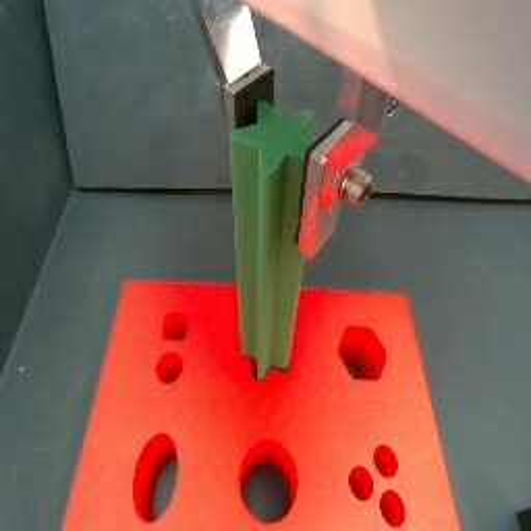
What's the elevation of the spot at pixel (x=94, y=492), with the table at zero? It's 1.9 inches up.
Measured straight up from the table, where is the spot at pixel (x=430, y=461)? It's 1.9 inches up.
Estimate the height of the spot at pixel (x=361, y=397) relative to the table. It's 1.9 inches up.
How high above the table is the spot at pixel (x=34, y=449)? It's 0.0 inches up.
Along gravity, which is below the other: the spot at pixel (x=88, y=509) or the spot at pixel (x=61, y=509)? The spot at pixel (x=61, y=509) is lower.
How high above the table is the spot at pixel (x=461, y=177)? It's 0.8 inches up.
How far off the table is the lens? The camera is at 10.4 inches.
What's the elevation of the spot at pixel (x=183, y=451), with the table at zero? Its height is 1.9 inches.
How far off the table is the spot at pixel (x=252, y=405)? It's 1.9 inches up.
